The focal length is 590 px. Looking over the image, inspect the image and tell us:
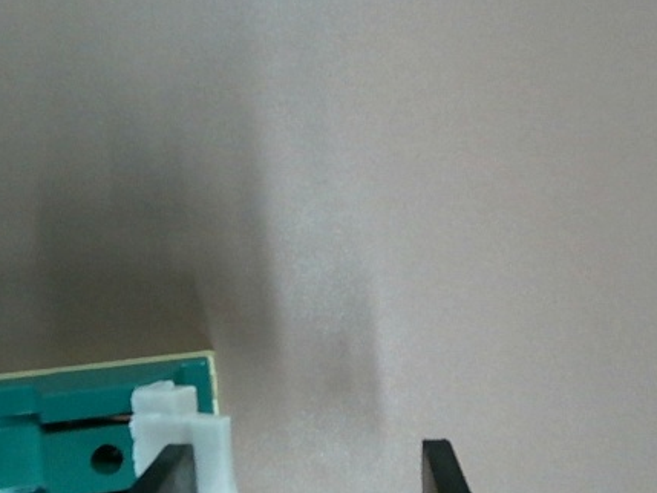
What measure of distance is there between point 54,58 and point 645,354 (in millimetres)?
262

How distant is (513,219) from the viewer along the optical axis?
0.24m

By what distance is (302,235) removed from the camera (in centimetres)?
22.7

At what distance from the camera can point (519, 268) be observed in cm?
24.0

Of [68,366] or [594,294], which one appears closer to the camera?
[68,366]

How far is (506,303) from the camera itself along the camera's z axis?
0.24 meters

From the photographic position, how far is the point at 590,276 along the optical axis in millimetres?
245

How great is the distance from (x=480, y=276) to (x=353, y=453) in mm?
86

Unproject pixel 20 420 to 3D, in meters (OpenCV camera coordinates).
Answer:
(-0.093, 0.053, 0.179)

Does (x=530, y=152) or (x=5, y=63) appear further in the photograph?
(x=530, y=152)

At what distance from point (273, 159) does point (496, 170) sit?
9.0 cm

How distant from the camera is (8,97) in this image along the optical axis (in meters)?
0.21

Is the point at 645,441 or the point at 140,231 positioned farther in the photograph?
the point at 645,441

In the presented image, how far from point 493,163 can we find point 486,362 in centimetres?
8.1

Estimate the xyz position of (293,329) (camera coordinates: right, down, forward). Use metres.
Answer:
(-0.013, 0.032, 0.225)

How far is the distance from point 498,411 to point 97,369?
15.3 centimetres

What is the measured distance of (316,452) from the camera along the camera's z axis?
8.82 inches

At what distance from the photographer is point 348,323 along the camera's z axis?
22.8 cm

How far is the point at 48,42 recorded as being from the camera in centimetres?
21.6

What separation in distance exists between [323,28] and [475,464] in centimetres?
18.3

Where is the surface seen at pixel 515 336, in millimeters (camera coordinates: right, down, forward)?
(76, 37, 238)
